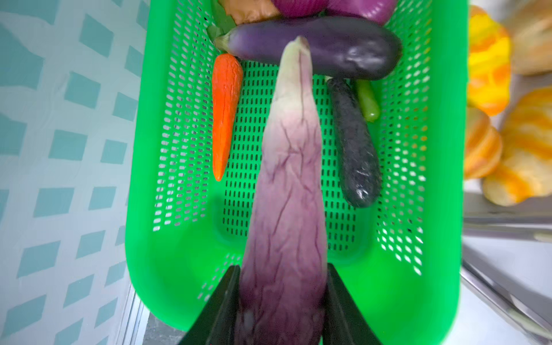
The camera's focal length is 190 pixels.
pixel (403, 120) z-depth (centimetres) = 17.0
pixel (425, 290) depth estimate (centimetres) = 13.2
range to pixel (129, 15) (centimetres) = 24.0
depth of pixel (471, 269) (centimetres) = 18.2
